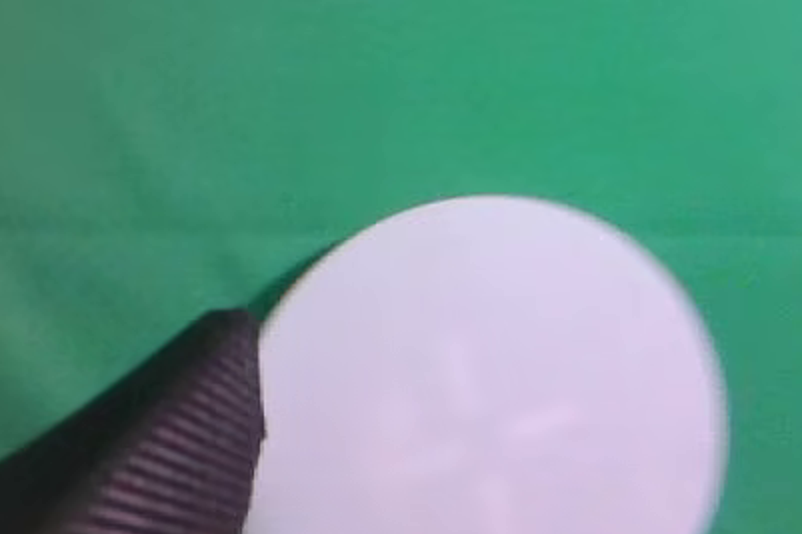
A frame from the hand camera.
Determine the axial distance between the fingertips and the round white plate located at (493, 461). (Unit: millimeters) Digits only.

96

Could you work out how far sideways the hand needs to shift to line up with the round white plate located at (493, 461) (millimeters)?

left: 13

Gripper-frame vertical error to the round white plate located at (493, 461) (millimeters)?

down: 91

